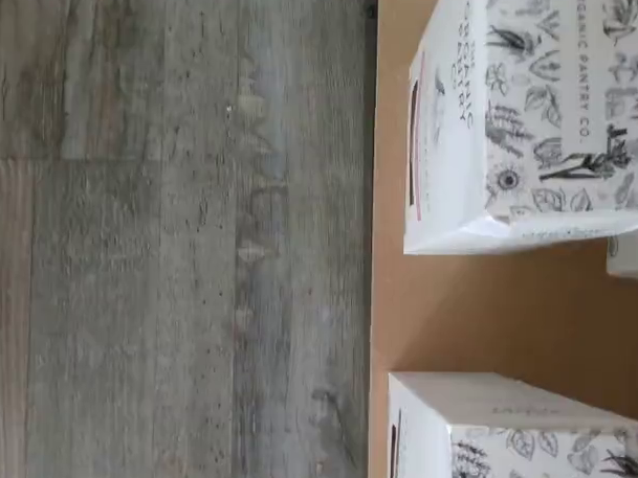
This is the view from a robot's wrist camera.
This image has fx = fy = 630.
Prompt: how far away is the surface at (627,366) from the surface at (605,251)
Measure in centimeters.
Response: About 7.1cm.

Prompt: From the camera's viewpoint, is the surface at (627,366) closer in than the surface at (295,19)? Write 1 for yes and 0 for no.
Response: 1

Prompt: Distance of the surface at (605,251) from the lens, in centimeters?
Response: Approximately 39.1cm.

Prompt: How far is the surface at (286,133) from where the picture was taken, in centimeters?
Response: I'd say 47.1cm.

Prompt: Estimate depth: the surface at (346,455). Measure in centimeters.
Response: It's 45.1cm away.

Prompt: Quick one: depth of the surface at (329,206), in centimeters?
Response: 46.7cm, roughly.

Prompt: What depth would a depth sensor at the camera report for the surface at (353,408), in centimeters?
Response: Approximately 45.5cm.

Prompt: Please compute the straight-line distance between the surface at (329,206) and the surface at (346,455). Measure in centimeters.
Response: They're about 18.1cm apart.

